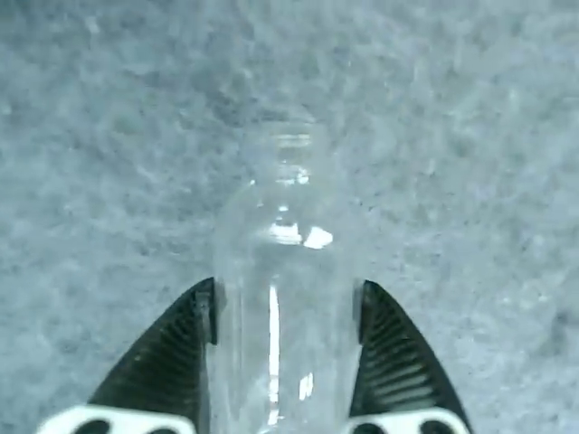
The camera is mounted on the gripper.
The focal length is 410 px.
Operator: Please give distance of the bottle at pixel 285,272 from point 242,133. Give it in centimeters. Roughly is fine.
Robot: 5 centimeters
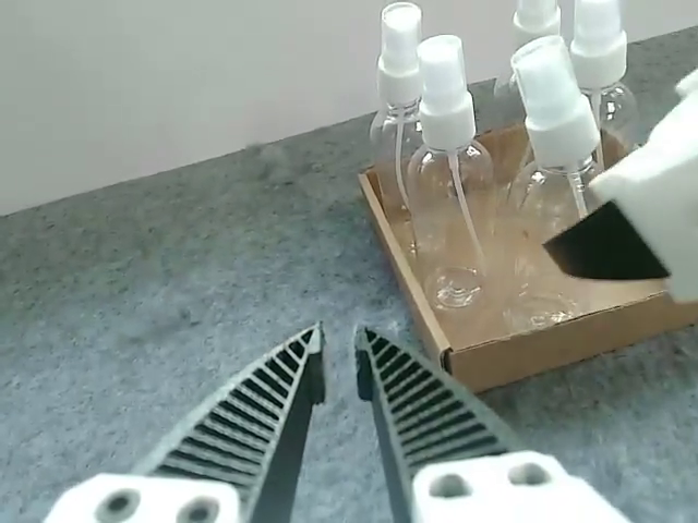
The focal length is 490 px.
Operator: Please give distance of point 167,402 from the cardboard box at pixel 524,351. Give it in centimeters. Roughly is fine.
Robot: 19 centimeters
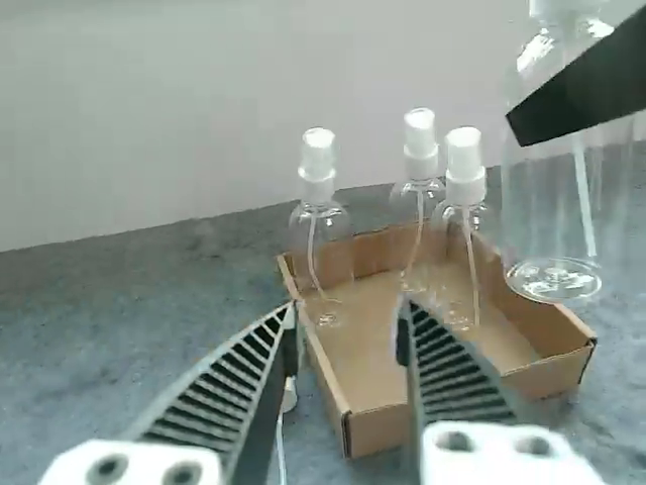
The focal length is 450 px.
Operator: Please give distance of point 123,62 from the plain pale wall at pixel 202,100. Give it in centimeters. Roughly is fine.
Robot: 7 centimeters
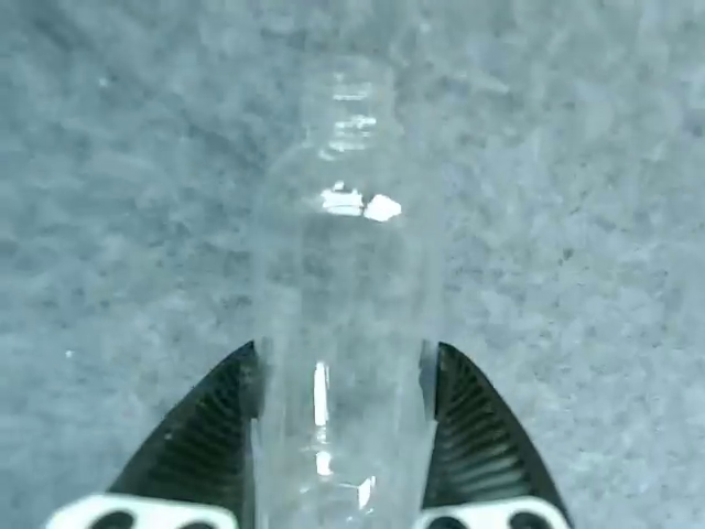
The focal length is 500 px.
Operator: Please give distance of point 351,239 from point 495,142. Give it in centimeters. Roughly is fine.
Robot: 5 centimeters
